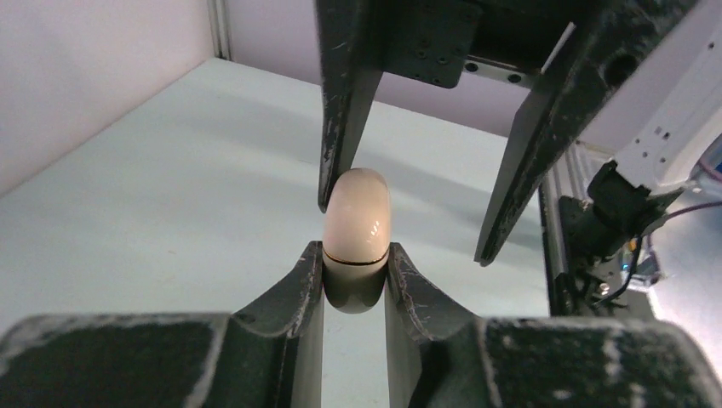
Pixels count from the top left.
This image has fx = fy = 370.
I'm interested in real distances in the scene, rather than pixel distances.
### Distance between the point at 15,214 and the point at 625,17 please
About 61.3 cm.

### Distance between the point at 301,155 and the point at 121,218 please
About 27.0 cm.

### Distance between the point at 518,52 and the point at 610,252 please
About 46.4 cm.

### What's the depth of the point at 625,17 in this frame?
About 10.0 cm.

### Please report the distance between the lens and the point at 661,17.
About 9.8 cm.

